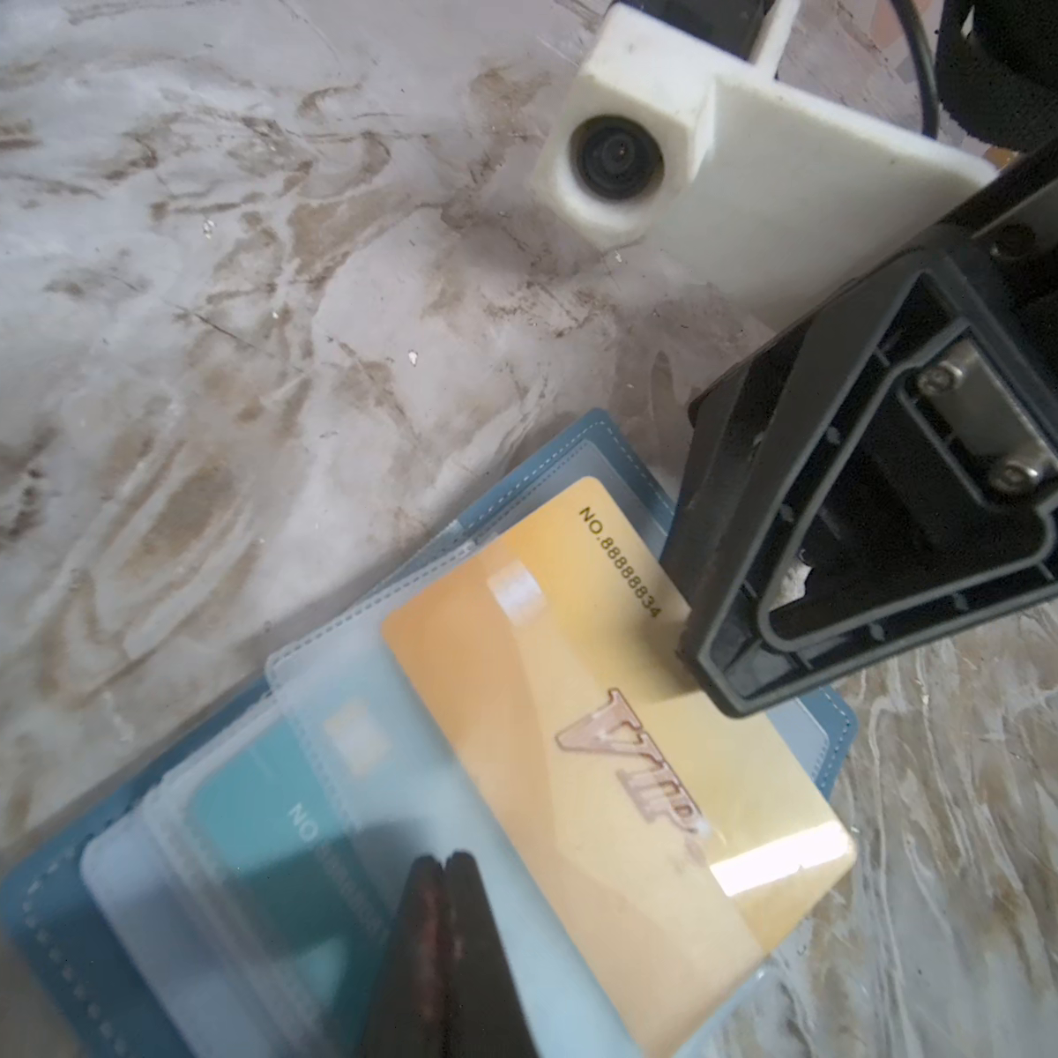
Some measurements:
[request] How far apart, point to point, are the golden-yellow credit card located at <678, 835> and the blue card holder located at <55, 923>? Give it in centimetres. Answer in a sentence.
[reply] My estimate is 9 centimeters.
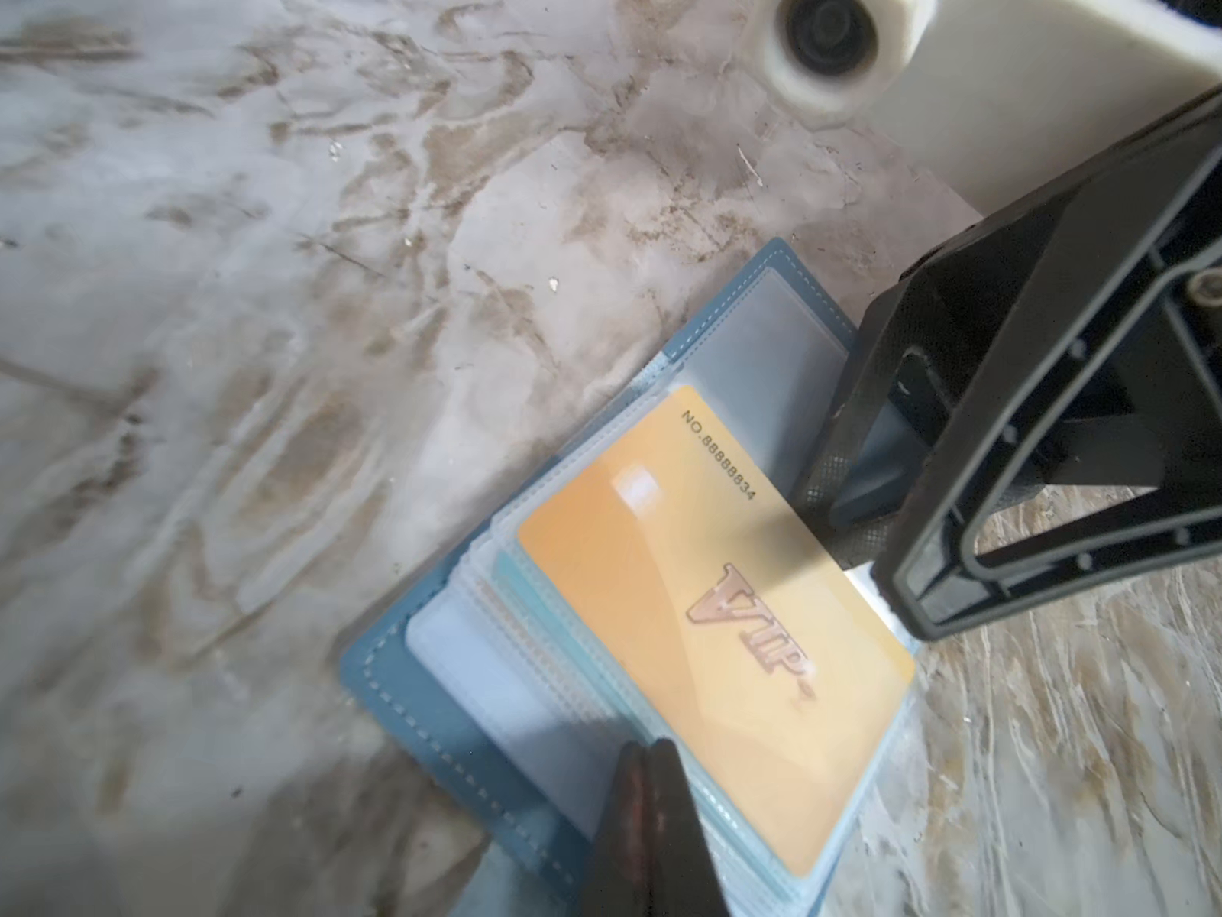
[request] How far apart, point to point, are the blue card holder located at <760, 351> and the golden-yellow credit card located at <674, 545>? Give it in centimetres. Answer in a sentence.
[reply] My estimate is 8 centimeters.
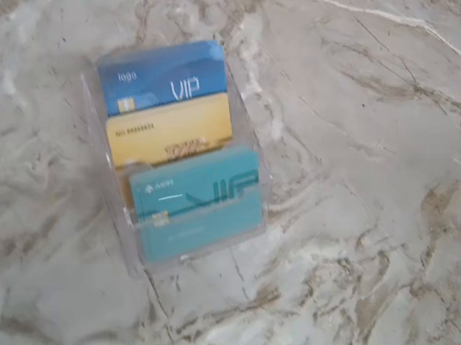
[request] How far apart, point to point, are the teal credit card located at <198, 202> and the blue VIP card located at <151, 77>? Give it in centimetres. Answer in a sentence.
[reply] My estimate is 8 centimeters.
